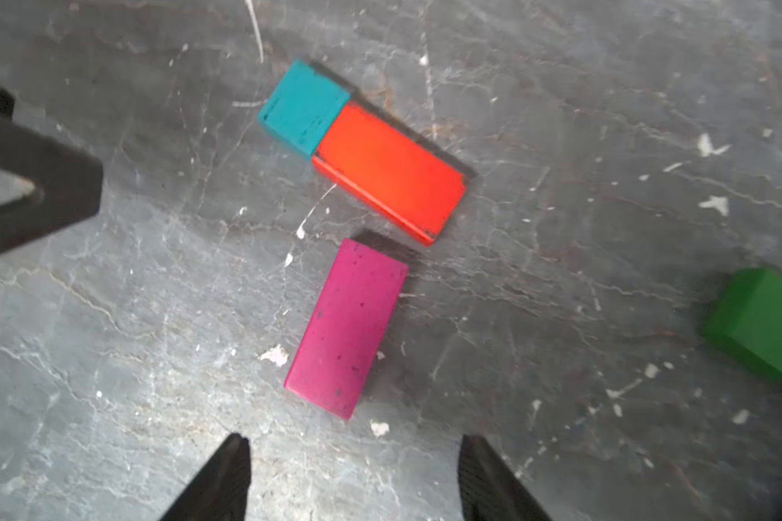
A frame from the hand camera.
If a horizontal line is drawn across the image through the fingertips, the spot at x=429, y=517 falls below it.
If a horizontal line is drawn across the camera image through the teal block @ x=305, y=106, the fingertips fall below it.
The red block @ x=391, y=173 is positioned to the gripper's right.
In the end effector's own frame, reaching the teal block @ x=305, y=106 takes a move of 2.4 cm left, 6.3 cm up and 10.2 cm forward.
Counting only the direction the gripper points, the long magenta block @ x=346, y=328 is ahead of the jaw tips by 5.4 cm.
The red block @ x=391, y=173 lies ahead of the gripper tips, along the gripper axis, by 8.5 cm.
